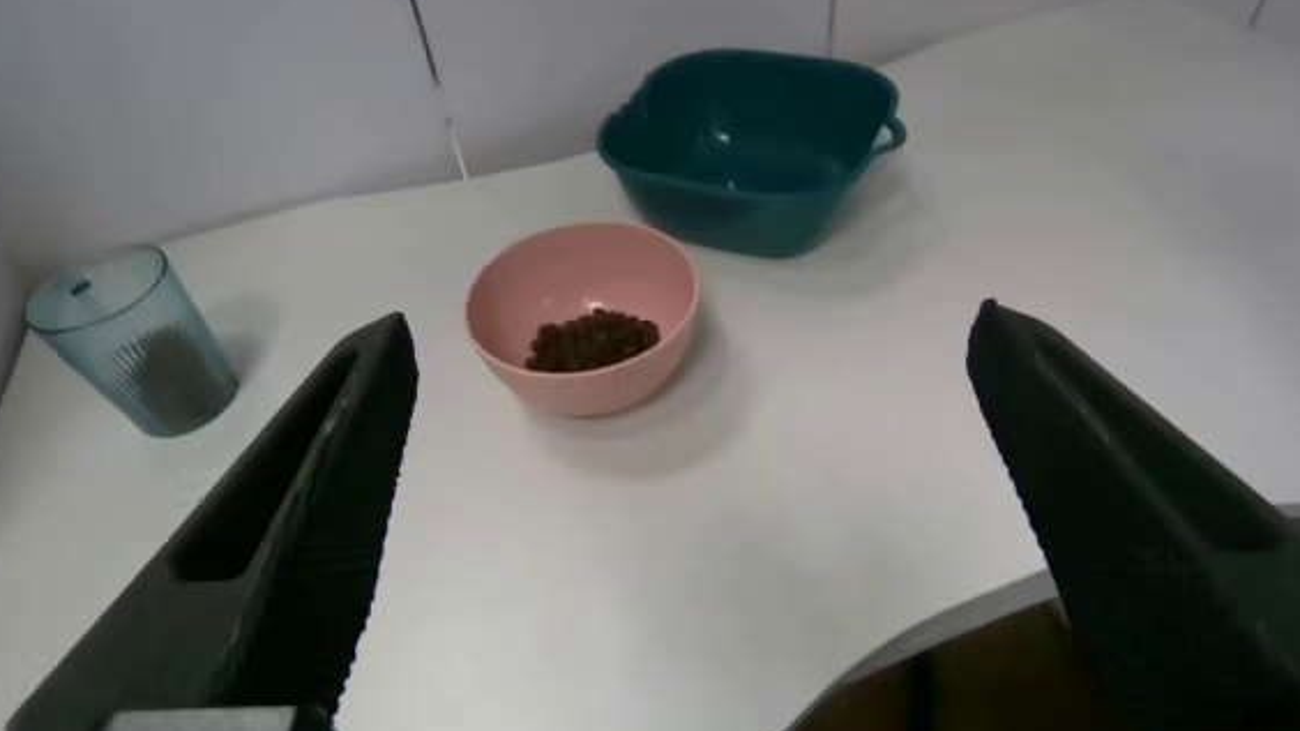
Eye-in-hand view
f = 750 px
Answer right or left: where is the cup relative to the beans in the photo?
left
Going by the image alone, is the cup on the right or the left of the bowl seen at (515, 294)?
left
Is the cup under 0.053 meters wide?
no
